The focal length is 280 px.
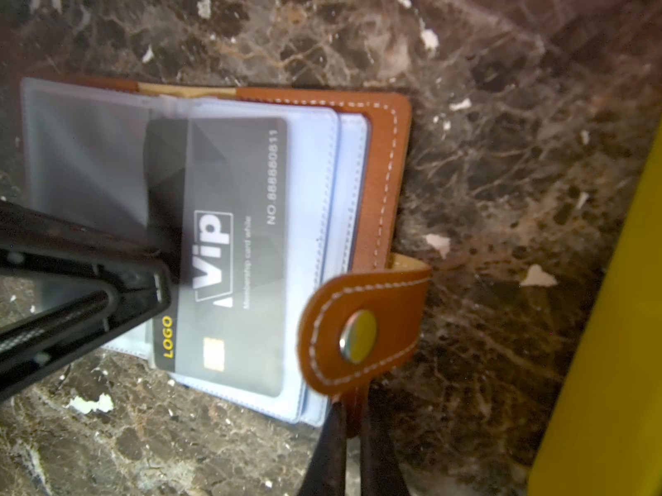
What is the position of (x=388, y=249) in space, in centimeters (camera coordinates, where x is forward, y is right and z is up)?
(8.3, 1.8, -0.1)

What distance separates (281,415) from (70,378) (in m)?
0.128

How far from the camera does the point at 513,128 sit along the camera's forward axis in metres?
0.073

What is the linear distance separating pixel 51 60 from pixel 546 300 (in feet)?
0.690

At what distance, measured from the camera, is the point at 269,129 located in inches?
3.42

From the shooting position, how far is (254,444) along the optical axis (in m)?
0.113

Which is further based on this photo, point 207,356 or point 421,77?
point 207,356

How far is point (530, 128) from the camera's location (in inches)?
2.84

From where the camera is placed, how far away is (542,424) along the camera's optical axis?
7.6 cm

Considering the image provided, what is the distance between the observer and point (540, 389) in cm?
7.6

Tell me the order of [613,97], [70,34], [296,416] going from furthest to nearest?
[70,34]
[296,416]
[613,97]

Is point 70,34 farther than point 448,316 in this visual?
Yes

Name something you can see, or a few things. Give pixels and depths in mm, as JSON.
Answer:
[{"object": "card holder", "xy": [386, 141], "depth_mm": 78}, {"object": "credit card", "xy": [232, 257], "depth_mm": 96}]

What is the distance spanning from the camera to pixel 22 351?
0.243ft

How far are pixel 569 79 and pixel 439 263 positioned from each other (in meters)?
0.055

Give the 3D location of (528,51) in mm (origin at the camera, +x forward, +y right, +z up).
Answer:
(71, 52, 48)

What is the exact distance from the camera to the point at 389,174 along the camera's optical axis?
0.079 meters

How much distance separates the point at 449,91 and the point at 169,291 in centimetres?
10.3
